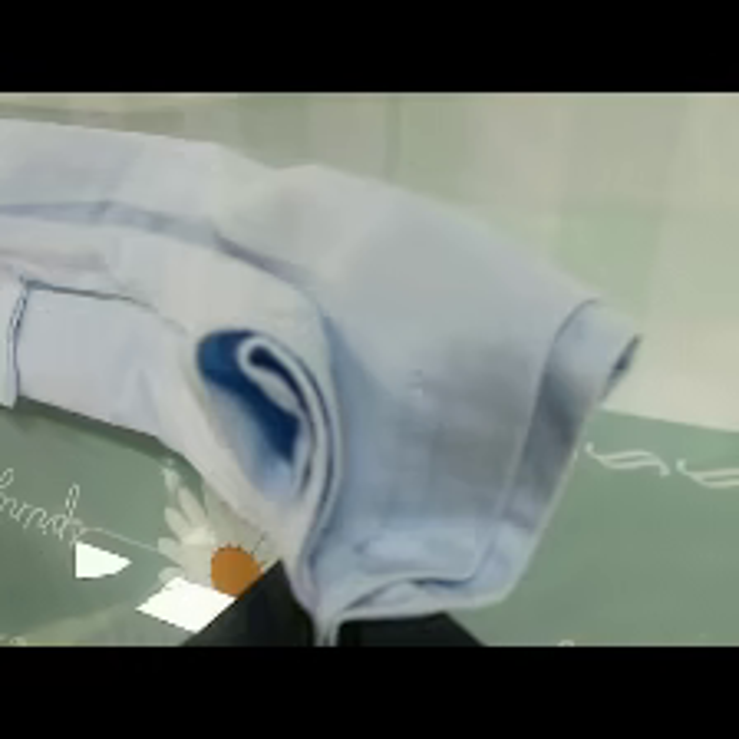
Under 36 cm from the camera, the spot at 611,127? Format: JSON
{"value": true}

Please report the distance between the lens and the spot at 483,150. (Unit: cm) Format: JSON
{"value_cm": 31.2}

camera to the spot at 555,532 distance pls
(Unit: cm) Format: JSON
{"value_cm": 33.7}

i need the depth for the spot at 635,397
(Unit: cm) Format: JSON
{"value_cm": 30.5}

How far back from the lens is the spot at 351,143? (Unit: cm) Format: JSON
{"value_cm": 34.7}

